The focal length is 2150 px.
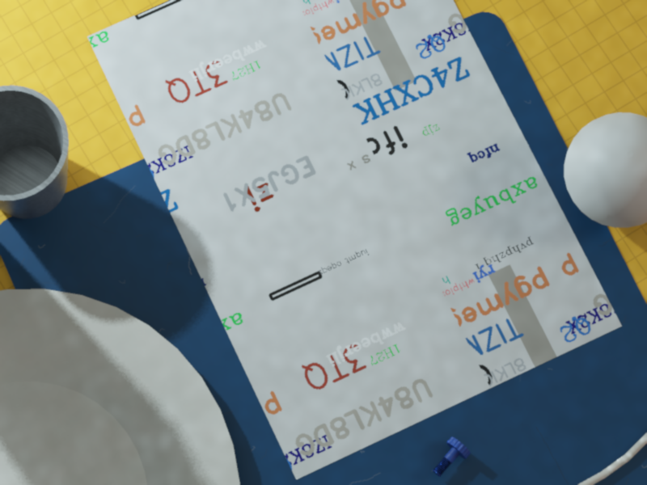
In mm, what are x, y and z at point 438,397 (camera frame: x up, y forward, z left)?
(-90, 1246, -67)

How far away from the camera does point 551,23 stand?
4.270ft

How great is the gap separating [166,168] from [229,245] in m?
0.060

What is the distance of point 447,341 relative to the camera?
1.253 meters

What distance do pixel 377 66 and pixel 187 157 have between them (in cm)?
12.7

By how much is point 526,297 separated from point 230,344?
0.175m

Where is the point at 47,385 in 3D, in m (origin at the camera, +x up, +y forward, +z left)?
(-0.083, 1.244, 0.160)

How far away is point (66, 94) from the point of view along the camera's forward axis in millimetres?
1291

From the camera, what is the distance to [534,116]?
128.6 cm

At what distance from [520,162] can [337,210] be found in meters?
0.113

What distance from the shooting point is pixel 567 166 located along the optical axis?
1.237 metres

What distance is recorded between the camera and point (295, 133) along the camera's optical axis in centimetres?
128.4

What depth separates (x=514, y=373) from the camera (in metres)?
1.249

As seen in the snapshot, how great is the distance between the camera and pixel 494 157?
4.200 ft
